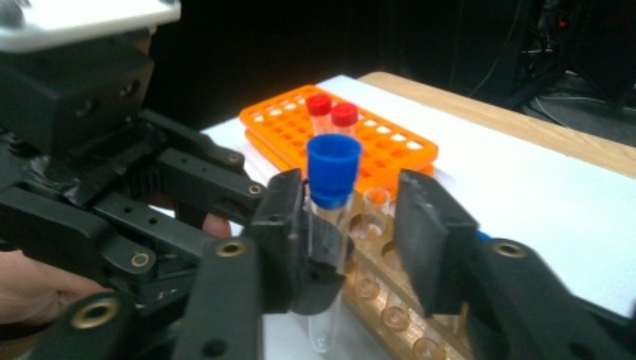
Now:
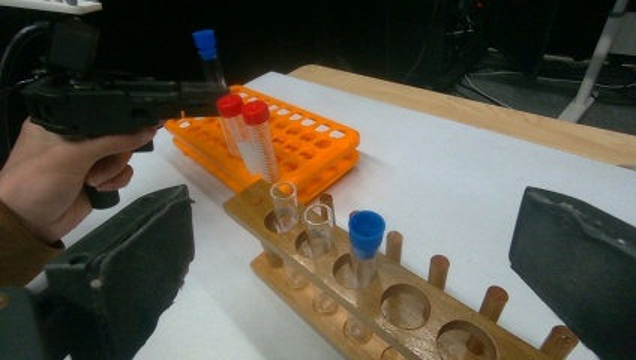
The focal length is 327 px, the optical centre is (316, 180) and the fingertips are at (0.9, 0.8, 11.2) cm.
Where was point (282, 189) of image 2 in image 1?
[373, 195]
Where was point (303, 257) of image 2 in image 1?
[387, 266]
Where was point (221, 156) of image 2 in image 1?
[292, 154]
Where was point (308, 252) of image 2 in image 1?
[394, 263]
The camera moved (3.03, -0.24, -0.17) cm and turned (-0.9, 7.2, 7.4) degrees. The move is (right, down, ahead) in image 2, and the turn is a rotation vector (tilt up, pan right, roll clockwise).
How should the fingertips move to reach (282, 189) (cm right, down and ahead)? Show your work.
In image 1: (373, 195)
Lens distortion: small
Corrected for the turn = (373, 195) rotated by (0.9, -7.2, -7.4) degrees = (333, 185)
Shift in x = 333 - 282 = 51 px
Pixels from centre = 333 - 316 = 17 px
Depth = (focal length × move right - pixels from centre × move ahead) / shift = (327 × 3.03 - 17 × (-0.17)) / 51 = (990.81 - (-2.89)) / 51 = 993.7 / 51 = 19.5 cm
Right of the camera = (x - centre x) × depth / focal length = (282 - 316) × 19.5 / 327 = -2.0 cm
Down from the camera = (y - centre y) × depth / focal length = (189 - 180) × 19.5 / 327 = 0.5 cm
Offset = (right, down, depth) - fingertips = (-2.0, 0.5, 19.5) - (0.9, 0.8, 11.2) = (-2.9, -0.3, 8.3) cm
If I closed now, would that point be between the fingertips? no
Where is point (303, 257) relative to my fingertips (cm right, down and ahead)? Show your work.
In image 1: (387, 266)
Lens distortion: small
Corrected for the turn = (387, 266) rotated by (0.9, -7.2, -7.4) degrees = (355, 252)
Shift in x = 355 - 303 = 52 px
Pixels from centre = 355 - 316 = 39 px
Depth = (focal length × move right - pixels from centre × move ahead) / shift = (327 × 3.03 - 39 × (-0.17)) / 52 = (990.81 - (-6.63)) / 52 = 997.44 / 52 = 19.2 cm
Right of the camera = (x - centre x) × depth / focal length = (303 - 316) × 19.2 / 327 = -0.8 cm
Down from the camera = (y - centre y) × depth / focal length = (257 - 180) × 19.2 / 327 = 4.5 cm
Offset = (right, down, depth) - fingertips = (-0.8, 4.5, 19.2) - (0.9, 0.8, 11.2) = (-1.7, 3.7, 8.0) cm
If I closed now, would that point be between the fingertips? no
